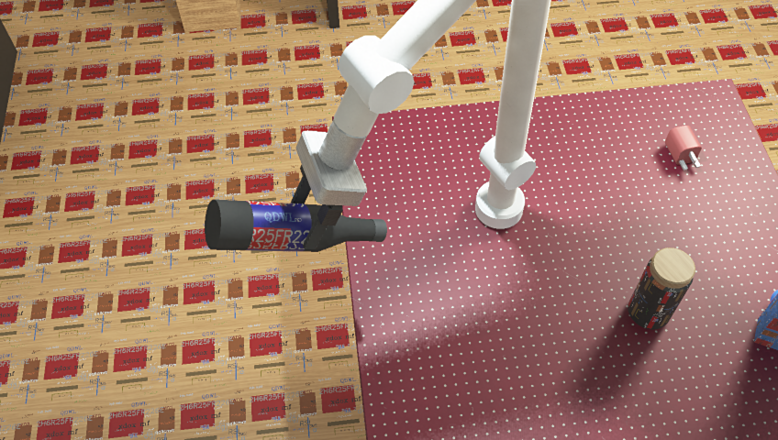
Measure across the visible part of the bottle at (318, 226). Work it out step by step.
True span ~ 23.5 cm
Edge pixels: (204, 224), (386, 228)
Span in pixels = sqrt((386 - 204)**2 + (228 - 224)**2) = 182 px
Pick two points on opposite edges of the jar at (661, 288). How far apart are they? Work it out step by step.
True span ~ 5.9 cm
Edge pixels: (640, 278), (681, 298)
Span in pixels = sqrt((681 - 640)**2 + (298 - 278)**2) = 46 px
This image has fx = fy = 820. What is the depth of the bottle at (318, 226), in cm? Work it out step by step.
Distance = focal length * true span / span in pixels = 820 * 23.5 / 182 = 105.9 cm
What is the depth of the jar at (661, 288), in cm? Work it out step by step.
Distance = focal length * true span / span in pixels = 820 * 5.9 / 46 = 105.2 cm
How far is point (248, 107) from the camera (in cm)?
232.1
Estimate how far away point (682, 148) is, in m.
1.34
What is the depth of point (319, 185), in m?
0.93
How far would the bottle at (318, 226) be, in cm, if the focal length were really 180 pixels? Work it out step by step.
Distance = focal length * true span / span in pixels = 180 * 23.5 / 182 = 23.2 cm
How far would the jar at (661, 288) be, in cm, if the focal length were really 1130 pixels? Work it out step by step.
Distance = focal length * true span / span in pixels = 1130 * 5.9 / 46 = 144.9 cm
